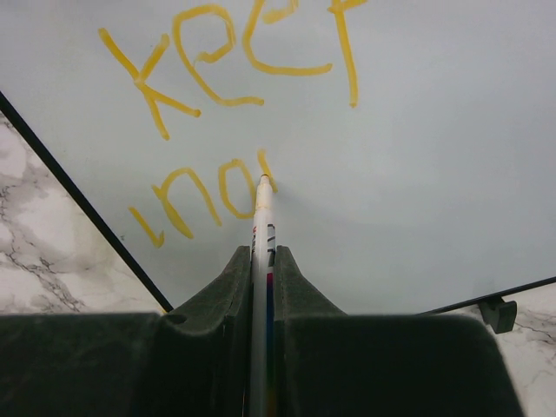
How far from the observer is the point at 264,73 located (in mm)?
153

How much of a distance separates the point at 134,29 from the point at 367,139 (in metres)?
0.118

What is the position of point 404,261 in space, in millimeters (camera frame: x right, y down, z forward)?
(83, 34, 227)

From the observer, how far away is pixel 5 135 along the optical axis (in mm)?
370

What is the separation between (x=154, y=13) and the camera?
5.41 inches

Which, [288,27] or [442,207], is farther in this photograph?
[442,207]

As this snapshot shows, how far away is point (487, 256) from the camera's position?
0.231 metres

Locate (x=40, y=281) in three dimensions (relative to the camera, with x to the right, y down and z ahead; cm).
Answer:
(-24.3, 7.3, 34.2)

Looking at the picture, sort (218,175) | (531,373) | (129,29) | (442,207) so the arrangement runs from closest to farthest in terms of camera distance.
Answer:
(129,29) → (218,175) → (442,207) → (531,373)

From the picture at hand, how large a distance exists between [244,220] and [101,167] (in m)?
0.080

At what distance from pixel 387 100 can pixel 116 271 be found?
291mm

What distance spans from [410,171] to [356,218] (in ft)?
0.132

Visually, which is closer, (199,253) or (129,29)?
(129,29)

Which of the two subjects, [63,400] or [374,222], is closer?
[63,400]

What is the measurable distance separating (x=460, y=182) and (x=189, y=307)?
172mm

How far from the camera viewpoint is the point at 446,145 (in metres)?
0.180

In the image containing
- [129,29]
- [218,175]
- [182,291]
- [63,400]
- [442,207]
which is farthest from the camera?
[182,291]

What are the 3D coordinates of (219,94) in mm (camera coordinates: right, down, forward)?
(-28, -54, 157)

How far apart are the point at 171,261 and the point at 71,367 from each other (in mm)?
183

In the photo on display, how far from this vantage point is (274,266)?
0.430ft

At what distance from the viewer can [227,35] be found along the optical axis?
0.471 ft

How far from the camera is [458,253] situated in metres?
0.226

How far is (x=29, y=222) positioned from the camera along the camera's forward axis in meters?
0.352
